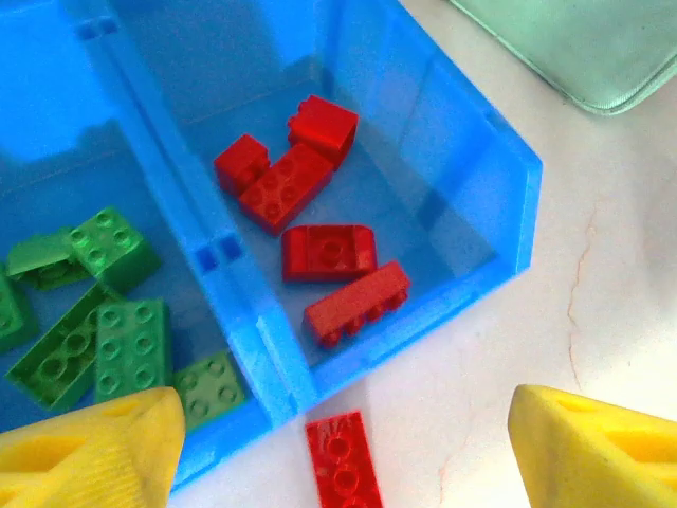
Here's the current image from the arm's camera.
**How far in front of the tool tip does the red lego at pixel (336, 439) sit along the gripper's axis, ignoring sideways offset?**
Approx. 3.4 inches

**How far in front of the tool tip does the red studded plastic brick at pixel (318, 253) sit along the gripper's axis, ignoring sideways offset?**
Approx. 6.6 inches

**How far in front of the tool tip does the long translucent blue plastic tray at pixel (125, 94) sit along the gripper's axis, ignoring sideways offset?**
Approx. 5.0 inches

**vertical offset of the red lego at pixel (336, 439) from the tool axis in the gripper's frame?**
Down 4.5 inches

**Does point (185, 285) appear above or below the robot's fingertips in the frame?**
Above

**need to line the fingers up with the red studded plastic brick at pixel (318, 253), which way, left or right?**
Left

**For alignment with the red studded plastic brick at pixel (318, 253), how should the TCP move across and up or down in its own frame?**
Left 0.6 inches, then down 1.7 inches

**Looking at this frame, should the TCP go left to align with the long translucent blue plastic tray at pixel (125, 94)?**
Yes

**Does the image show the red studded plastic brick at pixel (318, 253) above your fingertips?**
Yes

